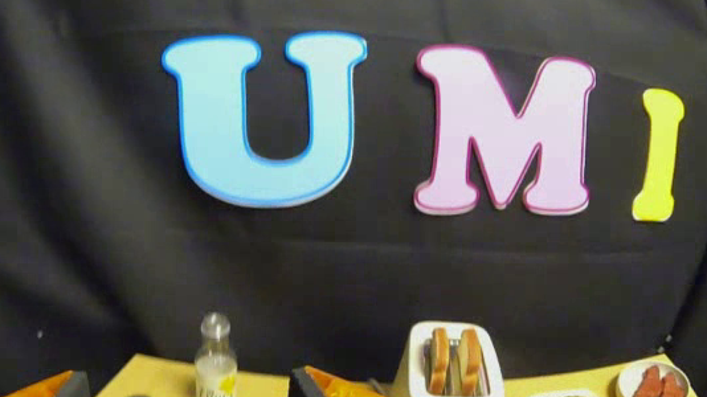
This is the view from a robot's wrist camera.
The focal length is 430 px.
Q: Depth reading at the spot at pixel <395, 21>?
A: About 0.635 m
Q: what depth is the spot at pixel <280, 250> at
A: About 0.663 m
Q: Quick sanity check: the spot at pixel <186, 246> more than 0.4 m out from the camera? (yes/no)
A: Yes
